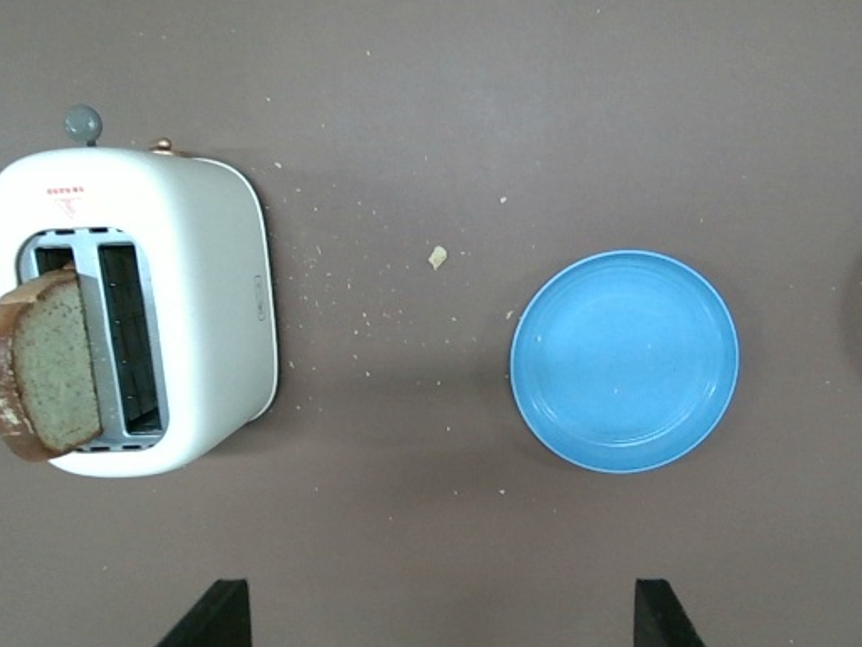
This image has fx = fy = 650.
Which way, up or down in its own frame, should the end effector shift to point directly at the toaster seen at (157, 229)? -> Up.
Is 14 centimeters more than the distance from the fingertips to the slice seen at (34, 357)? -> No.
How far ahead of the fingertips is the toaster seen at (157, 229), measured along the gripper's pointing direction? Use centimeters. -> Roughly 26.2 centimeters.
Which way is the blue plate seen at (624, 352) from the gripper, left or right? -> Right.
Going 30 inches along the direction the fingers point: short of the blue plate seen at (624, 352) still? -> No.
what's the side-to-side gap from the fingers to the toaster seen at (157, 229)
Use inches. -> Left: 7.9 inches.
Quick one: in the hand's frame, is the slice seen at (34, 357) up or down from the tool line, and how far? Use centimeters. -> Up: 3.7 centimeters.
